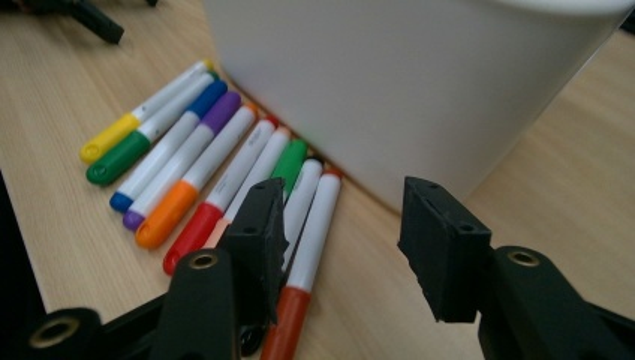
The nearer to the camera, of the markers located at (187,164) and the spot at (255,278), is the spot at (255,278).
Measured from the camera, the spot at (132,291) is 19 cm away.
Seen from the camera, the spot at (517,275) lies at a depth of 6 cm.
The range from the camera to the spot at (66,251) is 20 cm.
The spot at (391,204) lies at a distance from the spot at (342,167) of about 4 cm.
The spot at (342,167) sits 23 cm from the camera.
